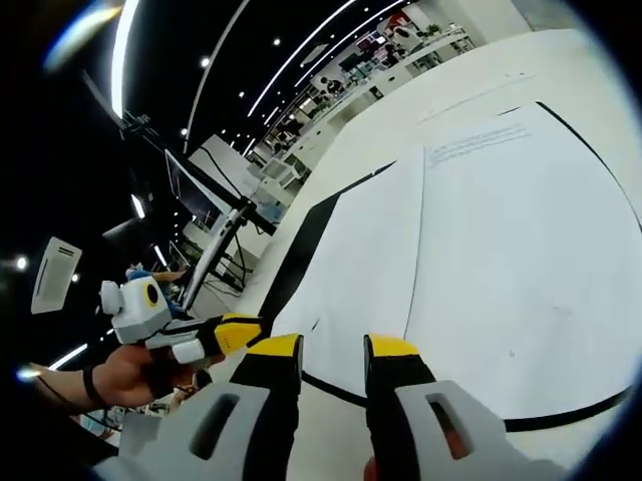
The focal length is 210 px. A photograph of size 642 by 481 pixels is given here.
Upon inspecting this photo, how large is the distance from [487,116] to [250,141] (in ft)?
18.615

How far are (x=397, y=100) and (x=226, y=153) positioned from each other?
4.579m

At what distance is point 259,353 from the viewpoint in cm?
7.7

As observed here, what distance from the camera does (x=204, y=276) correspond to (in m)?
0.421

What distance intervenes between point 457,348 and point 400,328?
0.152 ft

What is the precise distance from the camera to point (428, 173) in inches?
8.42

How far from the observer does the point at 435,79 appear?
0.447 meters

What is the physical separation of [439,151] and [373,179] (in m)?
0.124

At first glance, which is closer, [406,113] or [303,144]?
[406,113]

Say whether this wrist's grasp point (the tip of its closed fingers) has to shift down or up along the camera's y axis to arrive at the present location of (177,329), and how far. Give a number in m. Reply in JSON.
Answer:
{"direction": "down", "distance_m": 0.034}

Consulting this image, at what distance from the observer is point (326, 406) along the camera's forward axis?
0.461 ft

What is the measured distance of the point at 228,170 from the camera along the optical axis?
397.7 cm

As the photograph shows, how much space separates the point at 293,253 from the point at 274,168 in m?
3.074

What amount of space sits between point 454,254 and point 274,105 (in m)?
5.915

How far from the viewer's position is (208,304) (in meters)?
1.392

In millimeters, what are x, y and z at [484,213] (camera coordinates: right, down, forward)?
(119, -24, 130)

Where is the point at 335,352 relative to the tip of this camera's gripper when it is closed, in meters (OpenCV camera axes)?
(0.002, 0.030, 0.041)

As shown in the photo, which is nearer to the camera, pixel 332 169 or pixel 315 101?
pixel 332 169

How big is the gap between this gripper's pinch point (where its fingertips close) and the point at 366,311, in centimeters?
5.3

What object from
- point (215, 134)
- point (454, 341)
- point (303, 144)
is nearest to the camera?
point (454, 341)

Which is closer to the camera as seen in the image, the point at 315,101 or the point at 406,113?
the point at 406,113

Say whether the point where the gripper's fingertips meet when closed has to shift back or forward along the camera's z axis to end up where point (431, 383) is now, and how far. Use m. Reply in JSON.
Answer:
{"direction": "back", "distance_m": 0.066}

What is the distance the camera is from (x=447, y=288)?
0.124 meters

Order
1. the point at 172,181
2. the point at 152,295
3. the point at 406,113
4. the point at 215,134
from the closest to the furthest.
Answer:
1. the point at 152,295
2. the point at 406,113
3. the point at 172,181
4. the point at 215,134

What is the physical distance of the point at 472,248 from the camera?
0.125 metres

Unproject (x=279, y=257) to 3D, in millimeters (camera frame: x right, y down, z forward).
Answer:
(-105, 25, 440)

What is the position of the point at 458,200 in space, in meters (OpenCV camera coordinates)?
(0.114, -0.039, 0.158)
